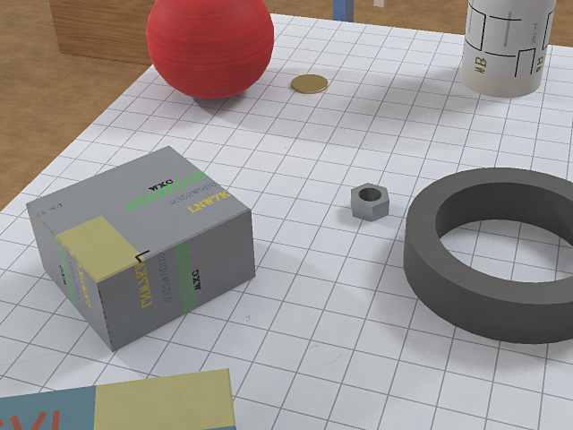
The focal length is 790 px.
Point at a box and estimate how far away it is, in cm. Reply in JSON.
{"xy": [143, 244], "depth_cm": 34.3}
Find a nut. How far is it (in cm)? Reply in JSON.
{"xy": [370, 202], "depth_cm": 41.7}
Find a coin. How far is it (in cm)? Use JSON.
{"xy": [309, 83], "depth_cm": 54.1}
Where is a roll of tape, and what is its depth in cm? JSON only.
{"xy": [476, 290], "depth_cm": 34.1}
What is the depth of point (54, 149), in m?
2.215
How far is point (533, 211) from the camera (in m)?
0.410
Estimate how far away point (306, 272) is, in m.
0.389
